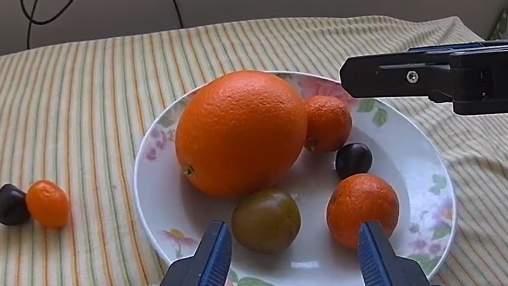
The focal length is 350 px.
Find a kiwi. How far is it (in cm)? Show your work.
Pixel: (265, 219)
Opposite edges: (236, 205), (297, 236)
Apparent size = sqrt((297 - 236)**2 + (236 - 205)**2) = 68 px
Actual size ~ 3.3 cm
Distance from the camera = focal length * actual size / apparent size = 350 * 3.3 / 68 = 17.0 cm
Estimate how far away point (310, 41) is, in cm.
35.7
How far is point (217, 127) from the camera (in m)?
0.159
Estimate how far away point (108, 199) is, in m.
0.184
